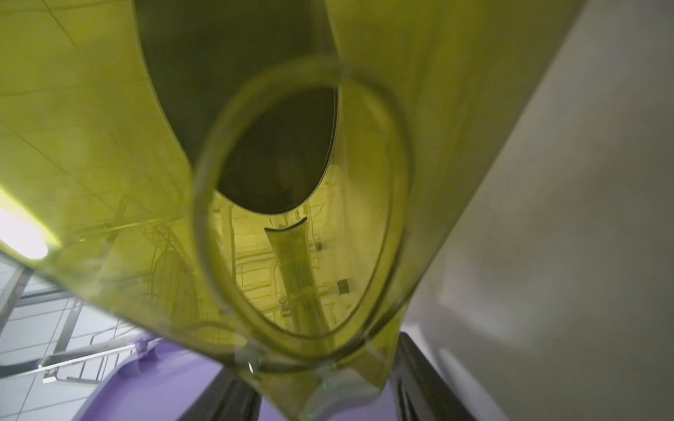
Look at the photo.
* **pixel (454,370) camera depth (centimeters):** 8.1
* **depth gap pixel (175,400) vs pixel (437,354) (centimeters):** 5.9
* **pixel (175,400) vs pixel (289,294) nearer:** pixel (289,294)
* **viewer distance to pixel (148,363) (centimeters):** 16.9
* **camera-to-pixel (207,381) distance (centimeters):** 16.9
* **true distance pixel (207,381) to pixel (454,370) (centimeters):** 16.8
